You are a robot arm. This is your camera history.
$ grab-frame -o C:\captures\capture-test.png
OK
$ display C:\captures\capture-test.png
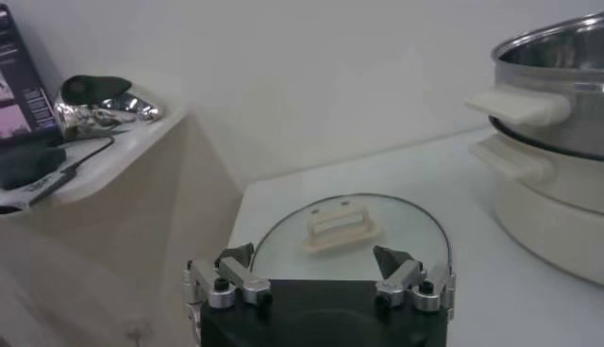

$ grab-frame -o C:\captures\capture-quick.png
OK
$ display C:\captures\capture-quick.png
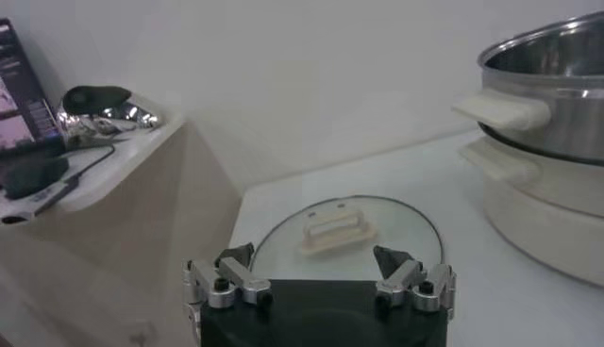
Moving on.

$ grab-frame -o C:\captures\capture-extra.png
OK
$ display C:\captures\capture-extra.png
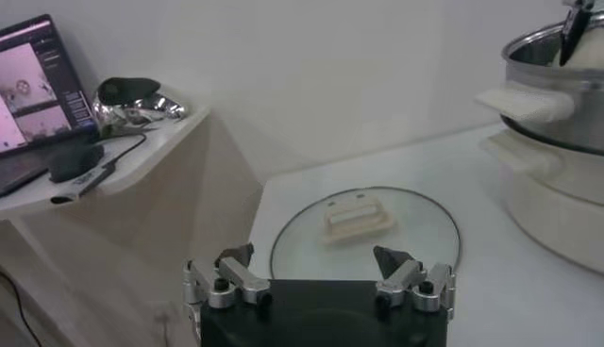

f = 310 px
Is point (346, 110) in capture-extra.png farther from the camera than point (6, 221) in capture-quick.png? yes
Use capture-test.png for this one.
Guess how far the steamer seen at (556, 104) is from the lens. about 25.8 centimeters
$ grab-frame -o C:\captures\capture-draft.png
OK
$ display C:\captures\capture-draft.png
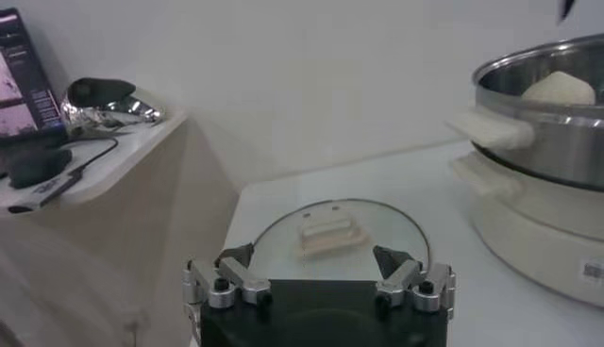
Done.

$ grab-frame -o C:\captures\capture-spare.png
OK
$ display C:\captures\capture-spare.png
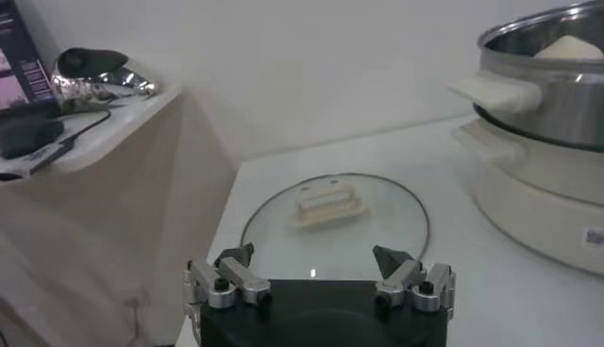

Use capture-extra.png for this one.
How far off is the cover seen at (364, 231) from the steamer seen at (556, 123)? about 25.5 centimeters
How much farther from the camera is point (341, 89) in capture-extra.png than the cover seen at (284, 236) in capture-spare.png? 18.7 centimeters
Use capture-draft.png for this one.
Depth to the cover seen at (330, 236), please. about 45.6 centimeters
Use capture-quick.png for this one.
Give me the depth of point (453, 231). about 43.8 centimeters
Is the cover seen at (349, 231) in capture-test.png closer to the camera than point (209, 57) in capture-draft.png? yes
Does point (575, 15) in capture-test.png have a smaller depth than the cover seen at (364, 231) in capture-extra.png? no
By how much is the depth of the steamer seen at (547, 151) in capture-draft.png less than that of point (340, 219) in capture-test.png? 14.6 centimeters
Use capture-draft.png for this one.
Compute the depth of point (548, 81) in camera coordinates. about 38.5 centimeters
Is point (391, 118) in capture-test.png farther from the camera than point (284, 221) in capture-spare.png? yes
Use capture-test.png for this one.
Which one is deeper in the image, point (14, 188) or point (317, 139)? point (317, 139)
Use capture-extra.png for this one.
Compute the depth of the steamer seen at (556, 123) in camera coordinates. about 29.0 centimeters
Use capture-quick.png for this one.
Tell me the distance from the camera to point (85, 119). about 58.5 centimeters
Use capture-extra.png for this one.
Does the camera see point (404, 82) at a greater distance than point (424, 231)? yes
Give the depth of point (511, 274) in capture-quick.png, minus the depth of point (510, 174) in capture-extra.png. -5.9 centimeters
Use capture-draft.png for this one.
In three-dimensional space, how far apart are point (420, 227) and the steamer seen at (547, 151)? about 23.6 centimeters
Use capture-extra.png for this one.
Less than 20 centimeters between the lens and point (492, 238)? no
